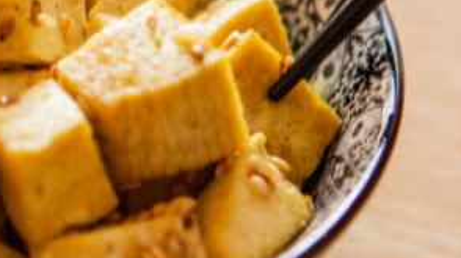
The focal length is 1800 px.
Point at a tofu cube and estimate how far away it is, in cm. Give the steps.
Position in the image: (154, 96)
Opposite edges: (91, 36), (218, 158)
Apparent size = sqrt((218 - 91)**2 + (158 - 36)**2) = 176 px
Real size ~ 2.7 cm
Depth = focal length * real size / apparent size = 1800 * 2.7 / 176 = 27.6 cm
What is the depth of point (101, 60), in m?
0.274
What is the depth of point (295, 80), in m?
0.295
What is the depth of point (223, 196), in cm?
27.4
